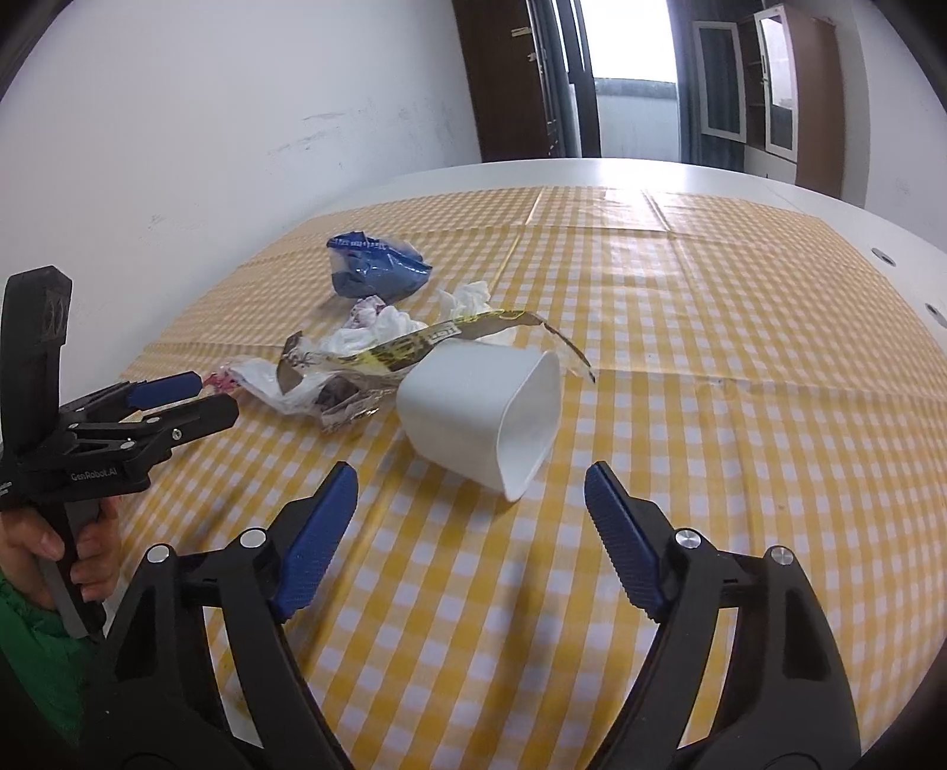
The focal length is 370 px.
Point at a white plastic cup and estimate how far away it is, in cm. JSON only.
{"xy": [478, 410], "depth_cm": 14.6}
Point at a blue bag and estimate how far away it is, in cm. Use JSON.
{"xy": [366, 266], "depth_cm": 31.8}
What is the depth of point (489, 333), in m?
0.183
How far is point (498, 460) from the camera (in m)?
0.149
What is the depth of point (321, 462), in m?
0.210
